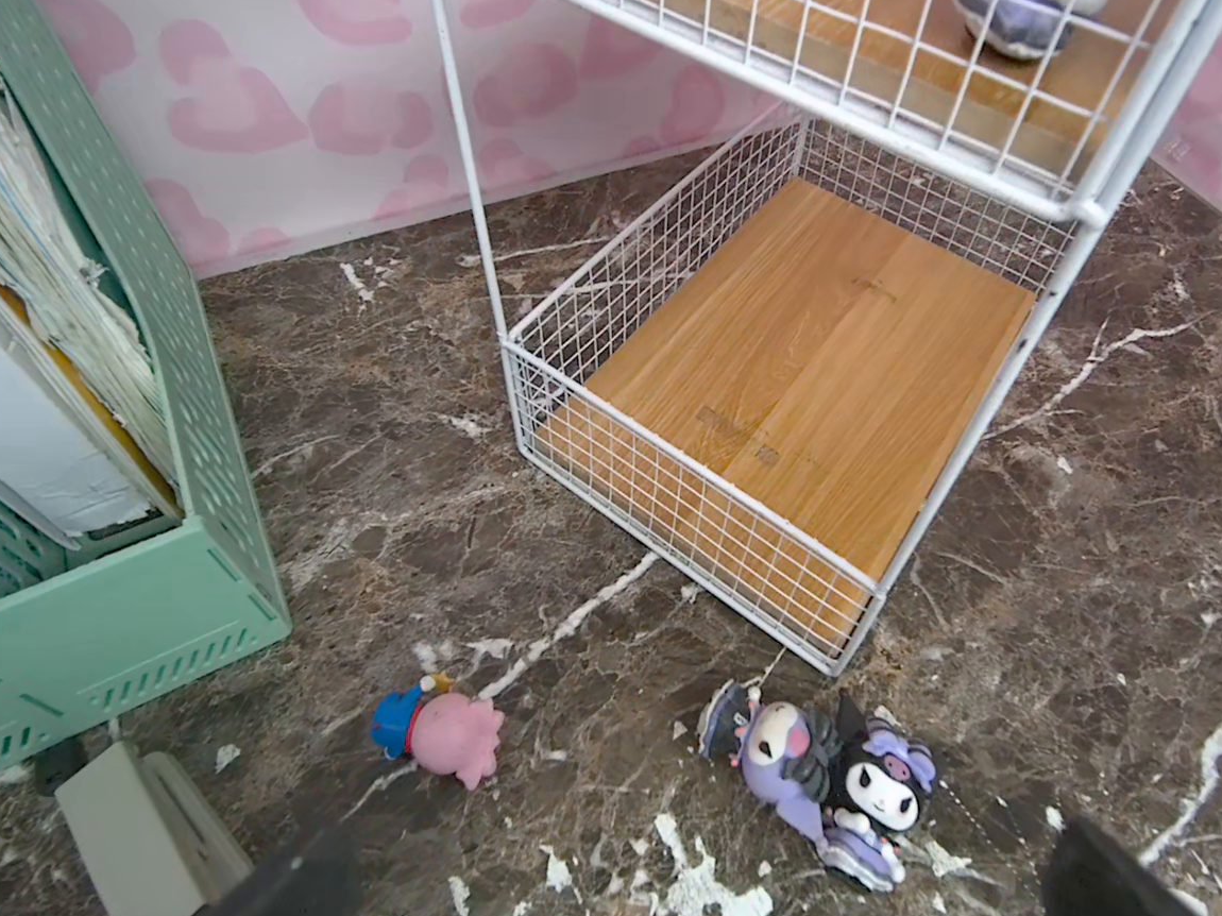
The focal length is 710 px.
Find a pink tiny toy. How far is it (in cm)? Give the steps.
Pixel: (436, 728)
Edge pixels: (381, 701), (496, 748)
Apparent span = √((496 - 381)² + (748 - 701)²) = 124 px
Physical span ≈ 5.0 cm
Depth = focal length · physical span / apparent span = 710 · 5.0 / 124 = 28.6 cm
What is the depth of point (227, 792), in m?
0.291
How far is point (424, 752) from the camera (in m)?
0.284
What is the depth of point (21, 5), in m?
0.309
